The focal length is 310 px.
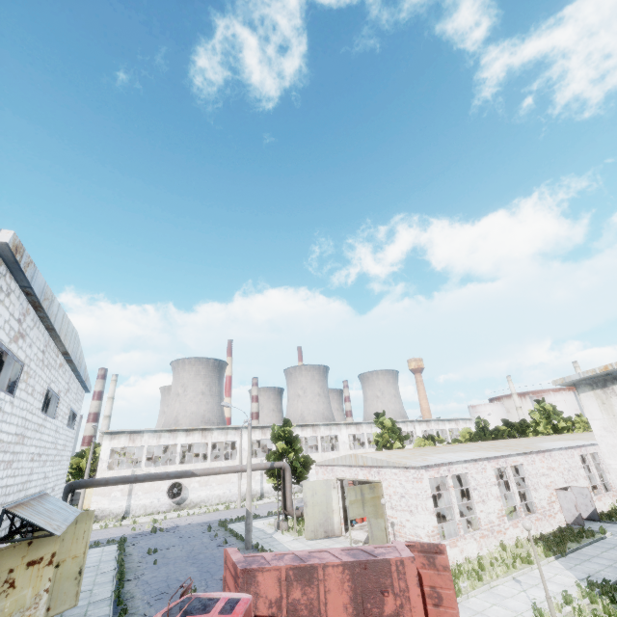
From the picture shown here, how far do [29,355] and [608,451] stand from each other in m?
19.3

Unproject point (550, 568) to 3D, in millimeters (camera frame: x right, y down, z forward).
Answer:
(12403, 13291, 15781)

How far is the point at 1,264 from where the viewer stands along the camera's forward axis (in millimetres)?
7297

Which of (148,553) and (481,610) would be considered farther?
(148,553)

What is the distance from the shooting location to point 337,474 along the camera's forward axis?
82.3ft

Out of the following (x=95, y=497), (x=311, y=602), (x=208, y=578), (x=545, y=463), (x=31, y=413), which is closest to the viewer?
(x=311, y=602)

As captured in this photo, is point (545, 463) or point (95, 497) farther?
point (95, 497)

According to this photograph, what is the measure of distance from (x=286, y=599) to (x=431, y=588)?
4.99m

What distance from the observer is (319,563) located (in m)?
9.67

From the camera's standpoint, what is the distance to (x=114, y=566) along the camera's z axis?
67.4 feet

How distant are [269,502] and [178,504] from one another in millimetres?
11572

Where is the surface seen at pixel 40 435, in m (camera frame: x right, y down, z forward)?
(-10.86, 5.13, 12.48)

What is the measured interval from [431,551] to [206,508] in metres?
35.3

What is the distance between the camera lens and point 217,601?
7941 millimetres

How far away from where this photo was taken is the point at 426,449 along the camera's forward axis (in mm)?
25109

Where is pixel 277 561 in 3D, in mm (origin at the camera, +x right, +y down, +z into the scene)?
(-1023, 8261, 10070)

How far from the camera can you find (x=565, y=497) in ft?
74.7

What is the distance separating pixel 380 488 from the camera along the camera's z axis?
20.6 metres

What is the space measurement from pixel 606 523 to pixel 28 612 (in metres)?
33.4

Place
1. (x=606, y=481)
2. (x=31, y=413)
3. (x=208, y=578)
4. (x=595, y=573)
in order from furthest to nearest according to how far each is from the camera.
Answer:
(x=606, y=481)
(x=208, y=578)
(x=595, y=573)
(x=31, y=413)

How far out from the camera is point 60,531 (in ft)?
34.1

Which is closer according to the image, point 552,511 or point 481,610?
point 481,610

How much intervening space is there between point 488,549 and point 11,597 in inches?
851
